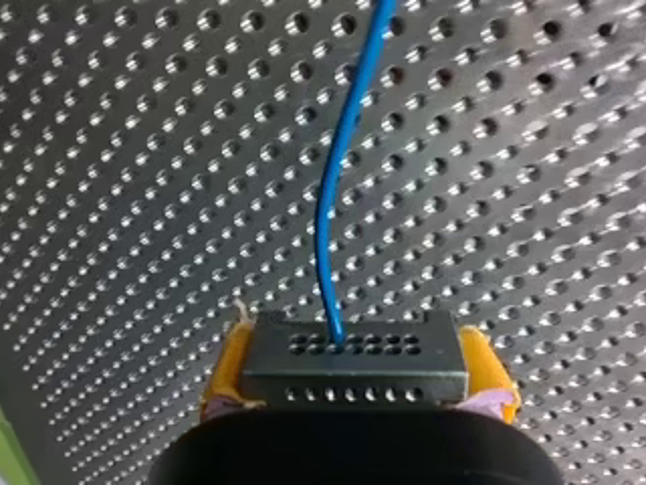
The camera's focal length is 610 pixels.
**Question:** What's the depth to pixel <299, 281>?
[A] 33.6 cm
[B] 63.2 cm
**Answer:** [A] 33.6 cm

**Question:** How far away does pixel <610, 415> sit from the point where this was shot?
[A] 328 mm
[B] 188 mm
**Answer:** [A] 328 mm

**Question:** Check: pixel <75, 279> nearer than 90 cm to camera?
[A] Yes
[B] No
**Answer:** [A] Yes

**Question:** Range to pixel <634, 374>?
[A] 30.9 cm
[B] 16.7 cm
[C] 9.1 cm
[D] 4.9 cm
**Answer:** [A] 30.9 cm

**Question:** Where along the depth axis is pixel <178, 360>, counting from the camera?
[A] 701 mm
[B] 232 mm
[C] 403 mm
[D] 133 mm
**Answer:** [C] 403 mm

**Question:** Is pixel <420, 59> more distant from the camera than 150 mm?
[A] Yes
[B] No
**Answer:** [A] Yes

